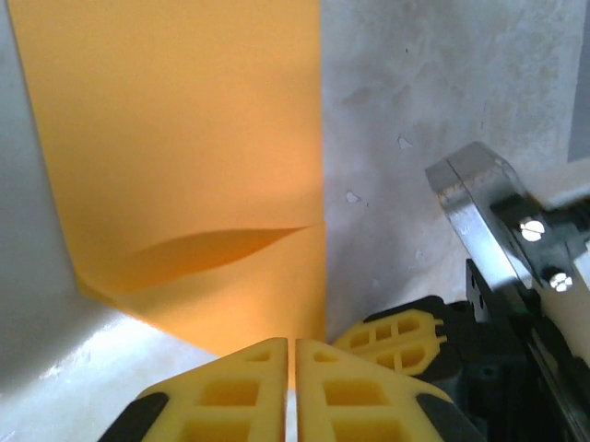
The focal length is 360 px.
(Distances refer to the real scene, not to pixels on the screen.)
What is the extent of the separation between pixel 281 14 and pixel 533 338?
15.1 centimetres

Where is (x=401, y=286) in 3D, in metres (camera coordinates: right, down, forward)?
(0.069, 0.038, 0.221)

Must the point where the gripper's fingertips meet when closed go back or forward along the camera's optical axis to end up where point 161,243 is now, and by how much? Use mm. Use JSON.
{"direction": "forward", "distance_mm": 18}

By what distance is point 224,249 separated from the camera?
0.418ft

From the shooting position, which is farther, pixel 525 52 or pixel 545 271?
pixel 525 52

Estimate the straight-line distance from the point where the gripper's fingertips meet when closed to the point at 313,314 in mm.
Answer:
73

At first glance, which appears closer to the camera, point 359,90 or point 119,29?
point 119,29

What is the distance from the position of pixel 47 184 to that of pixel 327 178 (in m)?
0.106

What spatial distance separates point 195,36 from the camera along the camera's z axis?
0.110 metres

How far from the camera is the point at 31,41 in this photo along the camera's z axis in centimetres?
8.3

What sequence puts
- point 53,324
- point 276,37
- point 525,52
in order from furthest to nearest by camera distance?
point 525,52 > point 276,37 > point 53,324

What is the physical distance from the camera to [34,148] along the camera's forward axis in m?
0.086

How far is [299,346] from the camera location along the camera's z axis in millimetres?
86

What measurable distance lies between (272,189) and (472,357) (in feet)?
0.307

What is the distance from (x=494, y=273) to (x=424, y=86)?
0.132 meters

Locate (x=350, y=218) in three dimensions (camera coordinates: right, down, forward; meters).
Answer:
(0.030, -0.003, 0.176)

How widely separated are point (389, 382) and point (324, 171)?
0.341 feet

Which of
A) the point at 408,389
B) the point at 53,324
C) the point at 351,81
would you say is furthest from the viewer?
the point at 351,81

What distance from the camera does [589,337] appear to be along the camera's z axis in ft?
0.368

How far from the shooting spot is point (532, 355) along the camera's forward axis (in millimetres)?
128

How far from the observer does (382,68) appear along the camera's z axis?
0.176 metres

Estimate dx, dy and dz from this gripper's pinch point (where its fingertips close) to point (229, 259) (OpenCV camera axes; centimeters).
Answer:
(-2.2, -2.2, 3.5)

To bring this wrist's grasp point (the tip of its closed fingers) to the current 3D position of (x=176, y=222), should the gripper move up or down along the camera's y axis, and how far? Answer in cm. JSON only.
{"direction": "up", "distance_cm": 3.5}

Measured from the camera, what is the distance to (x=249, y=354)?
0.081 meters

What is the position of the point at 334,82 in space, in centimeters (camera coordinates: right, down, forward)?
(1.9, -6.1, 15.4)

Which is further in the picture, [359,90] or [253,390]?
[359,90]

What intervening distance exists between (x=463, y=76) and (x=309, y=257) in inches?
6.86
